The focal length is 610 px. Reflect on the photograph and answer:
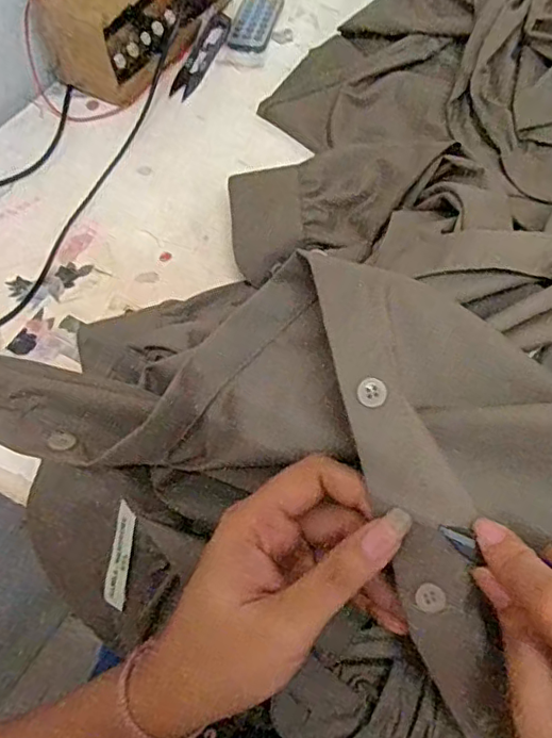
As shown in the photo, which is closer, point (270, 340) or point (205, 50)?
point (270, 340)

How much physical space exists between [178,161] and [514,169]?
27.9cm

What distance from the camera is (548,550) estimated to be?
0.223 metres

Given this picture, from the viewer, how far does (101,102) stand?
58.3 centimetres

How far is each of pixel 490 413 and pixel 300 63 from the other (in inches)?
17.25

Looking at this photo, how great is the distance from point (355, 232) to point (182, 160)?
0.602ft

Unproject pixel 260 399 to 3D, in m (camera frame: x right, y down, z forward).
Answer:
(-0.007, 0.016, 0.304)

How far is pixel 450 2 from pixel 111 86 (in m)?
0.307

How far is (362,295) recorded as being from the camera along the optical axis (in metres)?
0.262

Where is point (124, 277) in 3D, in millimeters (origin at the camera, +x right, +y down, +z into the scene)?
(-114, -69, 489)

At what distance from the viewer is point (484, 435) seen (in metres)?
0.268

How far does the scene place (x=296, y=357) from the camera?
0.304m

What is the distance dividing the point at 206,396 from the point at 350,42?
418 millimetres

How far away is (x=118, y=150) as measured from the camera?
55.1 cm

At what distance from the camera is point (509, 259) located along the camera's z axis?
29.6 centimetres

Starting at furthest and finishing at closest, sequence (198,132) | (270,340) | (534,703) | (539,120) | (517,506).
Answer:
1. (198,132)
2. (539,120)
3. (270,340)
4. (517,506)
5. (534,703)

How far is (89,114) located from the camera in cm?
57.6

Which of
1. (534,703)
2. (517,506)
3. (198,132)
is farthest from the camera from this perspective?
(198,132)

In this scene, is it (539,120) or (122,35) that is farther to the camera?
(122,35)

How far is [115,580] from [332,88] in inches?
17.26

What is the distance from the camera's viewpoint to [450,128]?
49.9 centimetres

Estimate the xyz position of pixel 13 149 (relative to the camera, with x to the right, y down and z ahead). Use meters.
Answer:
(-0.223, -0.187, 0.562)

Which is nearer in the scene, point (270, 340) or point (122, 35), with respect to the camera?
point (270, 340)
